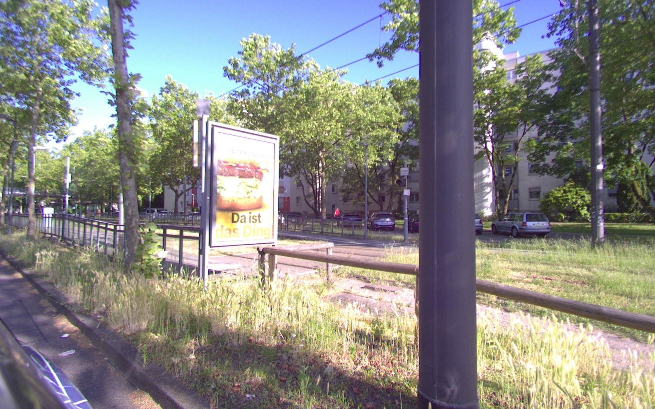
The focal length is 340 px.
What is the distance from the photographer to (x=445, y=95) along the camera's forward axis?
6.46ft

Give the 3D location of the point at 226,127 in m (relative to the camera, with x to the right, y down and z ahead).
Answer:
(-1.58, -1.20, 5.58)

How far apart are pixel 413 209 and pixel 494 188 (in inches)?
416

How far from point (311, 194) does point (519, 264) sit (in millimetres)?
43321

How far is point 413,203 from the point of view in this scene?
4617 cm

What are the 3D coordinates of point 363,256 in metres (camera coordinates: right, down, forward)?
(1.27, 1.62, 10.60)

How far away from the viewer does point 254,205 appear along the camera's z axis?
5892 mm

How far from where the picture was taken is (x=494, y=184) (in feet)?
127

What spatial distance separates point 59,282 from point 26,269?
233 cm

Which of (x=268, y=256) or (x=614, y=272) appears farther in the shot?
(x=268, y=256)

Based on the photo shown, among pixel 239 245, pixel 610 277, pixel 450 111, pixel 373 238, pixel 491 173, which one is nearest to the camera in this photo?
pixel 450 111

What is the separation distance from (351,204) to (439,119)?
50220mm

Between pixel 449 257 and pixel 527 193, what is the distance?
3419 centimetres

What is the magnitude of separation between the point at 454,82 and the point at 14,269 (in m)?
10.8

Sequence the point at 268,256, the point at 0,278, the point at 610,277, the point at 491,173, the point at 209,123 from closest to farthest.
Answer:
the point at 209,123 → the point at 610,277 → the point at 0,278 → the point at 268,256 → the point at 491,173

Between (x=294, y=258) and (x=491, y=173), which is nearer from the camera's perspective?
(x=294, y=258)

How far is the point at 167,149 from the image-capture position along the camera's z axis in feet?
124

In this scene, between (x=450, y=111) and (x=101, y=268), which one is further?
(x=101, y=268)

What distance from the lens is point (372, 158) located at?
3259 centimetres

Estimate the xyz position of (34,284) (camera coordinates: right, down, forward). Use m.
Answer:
(-5.38, 1.48, 6.36)

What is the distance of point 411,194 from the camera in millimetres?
46540

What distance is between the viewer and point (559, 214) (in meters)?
32.3

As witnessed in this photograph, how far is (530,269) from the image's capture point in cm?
794
